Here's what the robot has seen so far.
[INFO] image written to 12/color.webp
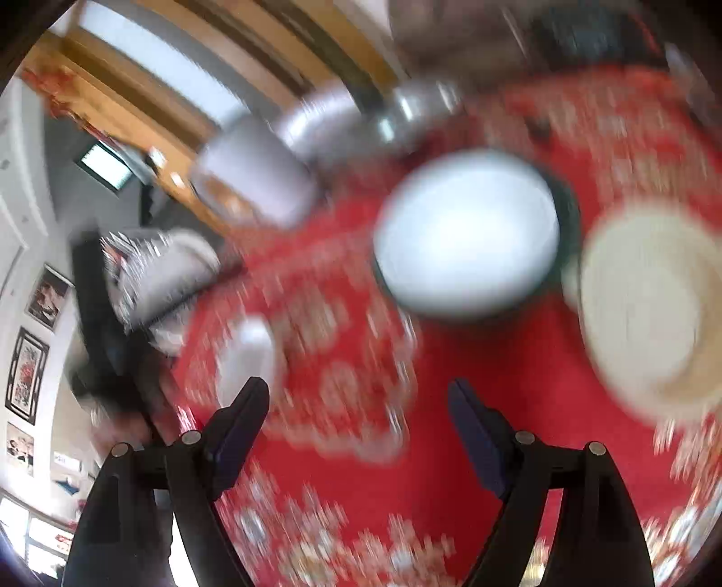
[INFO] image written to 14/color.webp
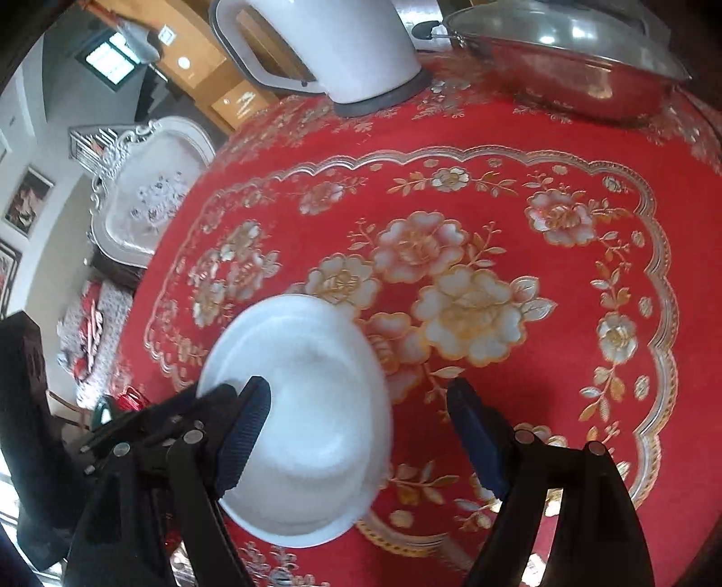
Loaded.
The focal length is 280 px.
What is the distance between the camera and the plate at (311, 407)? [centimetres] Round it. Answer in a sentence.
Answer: From the viewpoint of this photo, the plate at (311, 407) is 15 cm away.
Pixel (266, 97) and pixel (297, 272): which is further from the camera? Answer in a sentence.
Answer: Of pixel (266, 97) and pixel (297, 272), the more remote from the camera is pixel (266, 97).
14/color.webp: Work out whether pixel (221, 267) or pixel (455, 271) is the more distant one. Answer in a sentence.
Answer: In terms of distance to the camera, between pixel (221, 267) and pixel (455, 271) the larger belongs to pixel (221, 267).
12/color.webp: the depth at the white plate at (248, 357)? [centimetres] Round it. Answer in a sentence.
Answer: The distance from the camera to the white plate at (248, 357) is 39 cm.
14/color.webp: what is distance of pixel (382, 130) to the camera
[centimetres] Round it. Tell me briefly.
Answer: The range from the camera to pixel (382, 130) is 24 cm.
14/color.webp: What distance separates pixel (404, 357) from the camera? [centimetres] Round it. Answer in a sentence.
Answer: By my estimate, pixel (404, 357) is 15 cm from the camera.
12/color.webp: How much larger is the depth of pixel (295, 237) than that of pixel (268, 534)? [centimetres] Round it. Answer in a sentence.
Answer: Along the viewing axis, pixel (295, 237) lies beyond pixel (268, 534) by 28 cm.
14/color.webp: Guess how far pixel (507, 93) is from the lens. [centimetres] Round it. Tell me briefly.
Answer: Along the camera's viewing axis, pixel (507, 93) is 19 cm out.
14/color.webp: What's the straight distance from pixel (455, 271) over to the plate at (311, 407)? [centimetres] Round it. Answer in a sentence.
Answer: Pixel (455, 271) and the plate at (311, 407) sit about 11 cm from each other.
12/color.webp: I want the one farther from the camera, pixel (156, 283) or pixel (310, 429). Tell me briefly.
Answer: For pixel (156, 283) versus pixel (310, 429), the deeper object is pixel (156, 283).
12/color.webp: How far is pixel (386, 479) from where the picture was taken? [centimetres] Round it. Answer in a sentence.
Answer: Relative to the camera, pixel (386, 479) sits at a depth of 22 cm.
